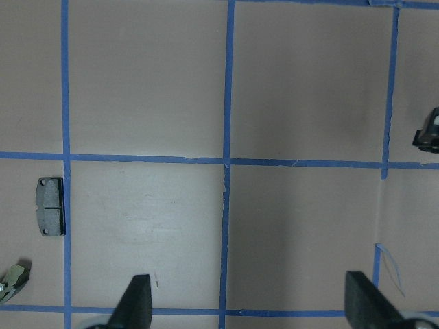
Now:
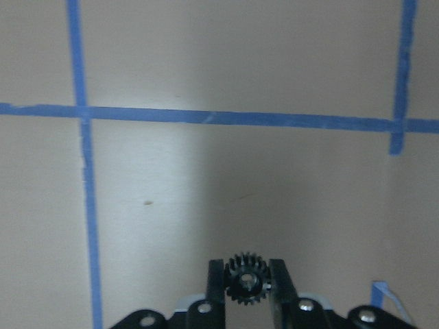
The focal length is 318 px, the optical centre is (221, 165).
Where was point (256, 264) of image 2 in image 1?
on the gripper
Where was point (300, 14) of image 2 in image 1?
[301, 110]
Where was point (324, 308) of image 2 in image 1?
on the gripper
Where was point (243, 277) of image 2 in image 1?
on the gripper
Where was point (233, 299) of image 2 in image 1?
on the gripper
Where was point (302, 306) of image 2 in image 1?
on the gripper
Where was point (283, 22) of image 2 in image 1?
[293, 114]
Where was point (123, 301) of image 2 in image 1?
[206, 278]
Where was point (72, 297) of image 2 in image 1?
[171, 280]
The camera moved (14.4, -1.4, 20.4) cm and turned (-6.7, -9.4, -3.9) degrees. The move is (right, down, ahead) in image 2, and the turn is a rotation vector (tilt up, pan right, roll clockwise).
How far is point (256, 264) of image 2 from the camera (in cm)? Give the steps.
Same point in image 1: it moves with the camera, so can't triangulate
Estimated depth: about 15.1 cm
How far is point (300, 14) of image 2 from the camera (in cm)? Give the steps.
Same point in image 1: (301, 110)
Lens distortion: small
Without the rotation = (301, 110) rotated by (6.7, 9.4, 3.9) degrees = (368, 74)
Disparity in x = 368 - 300 = 68 px
Pixels from centre = 368 - 221 = 147 px
Depth = (focal length * move right - pixels from centre * move ahead) / disparity = (318 * 14.4 - 147 * 20.4) / 68 = (4579.2 - 2998.8) / 68 = 1580.4 / 68 = 23.2 cm
